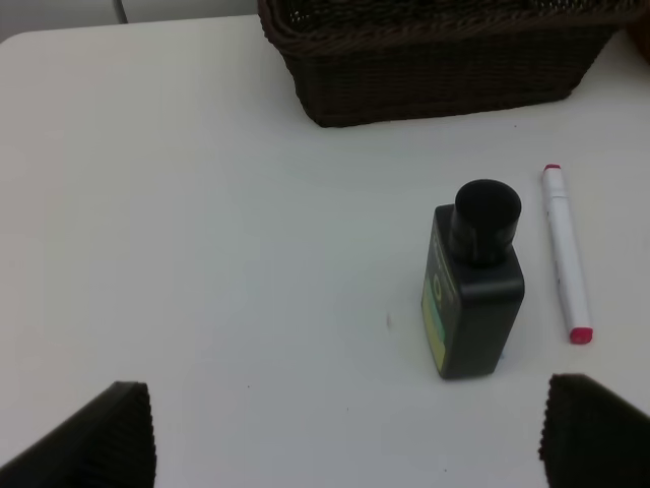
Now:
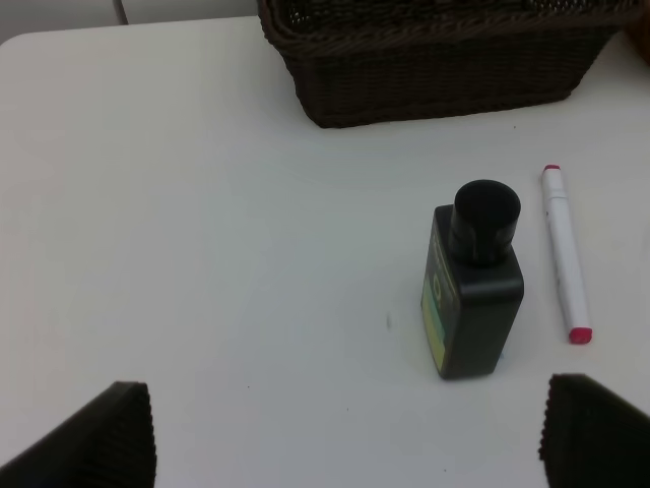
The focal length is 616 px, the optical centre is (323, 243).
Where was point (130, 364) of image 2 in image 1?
[130, 364]
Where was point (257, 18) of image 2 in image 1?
[257, 17]
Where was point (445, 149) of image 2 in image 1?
[445, 149]
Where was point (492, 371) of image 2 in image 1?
[492, 371]
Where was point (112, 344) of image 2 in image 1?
[111, 344]
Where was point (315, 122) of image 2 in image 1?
[315, 121]
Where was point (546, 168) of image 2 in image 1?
[547, 167]
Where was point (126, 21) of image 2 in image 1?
[125, 20]
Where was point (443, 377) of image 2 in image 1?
[443, 377]
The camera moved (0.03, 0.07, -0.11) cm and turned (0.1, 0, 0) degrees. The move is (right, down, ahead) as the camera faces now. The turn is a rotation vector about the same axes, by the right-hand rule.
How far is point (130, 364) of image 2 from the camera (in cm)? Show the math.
Same point in image 1: (130, 364)
Lens distortion: small
Corrected for the turn = (130, 364) rotated by (-0.1, 0, 0) degrees = (130, 365)
Disparity in y = 365 - 364 = 1 px, too small to triangulate
Depth by eye ≈ 42.8 cm
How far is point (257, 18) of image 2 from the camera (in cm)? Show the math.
Same point in image 1: (257, 17)
Lens distortion: small
Corrected for the turn = (257, 17) rotated by (-0.1, 0, 0) degrees = (257, 18)
Disparity in x = 257 - 257 = 0 px, too small to triangulate
Depth by eye ≈ 65.5 cm
